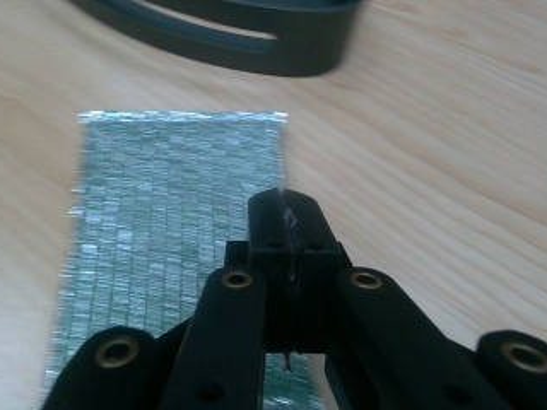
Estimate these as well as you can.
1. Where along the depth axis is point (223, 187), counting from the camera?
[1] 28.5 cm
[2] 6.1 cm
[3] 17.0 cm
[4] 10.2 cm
[3]
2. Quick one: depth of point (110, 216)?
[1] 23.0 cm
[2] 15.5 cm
[2]
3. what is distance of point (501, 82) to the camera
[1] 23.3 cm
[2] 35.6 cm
[1]
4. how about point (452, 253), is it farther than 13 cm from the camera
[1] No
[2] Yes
[2]
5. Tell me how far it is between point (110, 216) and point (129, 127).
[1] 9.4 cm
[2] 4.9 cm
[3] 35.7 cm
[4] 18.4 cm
[2]
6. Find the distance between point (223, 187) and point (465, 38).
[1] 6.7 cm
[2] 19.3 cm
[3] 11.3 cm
[2]
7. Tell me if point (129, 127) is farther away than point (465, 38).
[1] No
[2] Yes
[1]
